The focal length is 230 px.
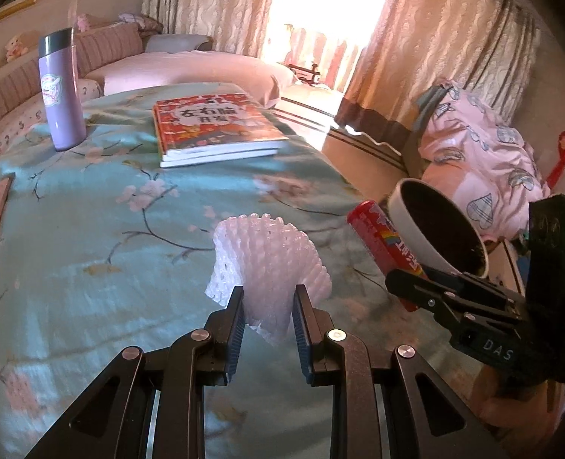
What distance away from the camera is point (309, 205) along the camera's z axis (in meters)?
0.262

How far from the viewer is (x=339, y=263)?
0.219 meters

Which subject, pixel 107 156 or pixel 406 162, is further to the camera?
pixel 406 162

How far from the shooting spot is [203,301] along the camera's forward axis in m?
0.164

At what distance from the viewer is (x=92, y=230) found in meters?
0.168

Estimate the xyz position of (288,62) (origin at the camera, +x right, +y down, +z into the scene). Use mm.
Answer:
(124, -2350, 2671)

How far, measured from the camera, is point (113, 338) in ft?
0.399

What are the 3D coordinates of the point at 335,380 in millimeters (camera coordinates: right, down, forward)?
(19, 51, 66)

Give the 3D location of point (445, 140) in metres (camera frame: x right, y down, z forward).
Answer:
(0.968, -0.522, 1.048)

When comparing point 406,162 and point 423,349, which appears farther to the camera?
point 406,162

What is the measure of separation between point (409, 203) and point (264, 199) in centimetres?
25.9

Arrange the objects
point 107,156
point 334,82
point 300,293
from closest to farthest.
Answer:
point 300,293 → point 107,156 → point 334,82

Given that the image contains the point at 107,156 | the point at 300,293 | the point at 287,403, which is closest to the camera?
the point at 300,293

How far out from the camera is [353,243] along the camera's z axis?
0.241 metres

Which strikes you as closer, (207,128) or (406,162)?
(207,128)

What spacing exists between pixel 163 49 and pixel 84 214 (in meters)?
2.035

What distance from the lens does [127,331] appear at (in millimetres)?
129

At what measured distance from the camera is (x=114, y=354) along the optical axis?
0.376 feet

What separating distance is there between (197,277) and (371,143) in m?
1.945

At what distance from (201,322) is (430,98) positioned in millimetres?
1918

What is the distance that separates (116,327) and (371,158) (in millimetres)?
1727

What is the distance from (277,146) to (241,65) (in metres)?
1.178

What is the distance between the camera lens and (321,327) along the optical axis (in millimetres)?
85
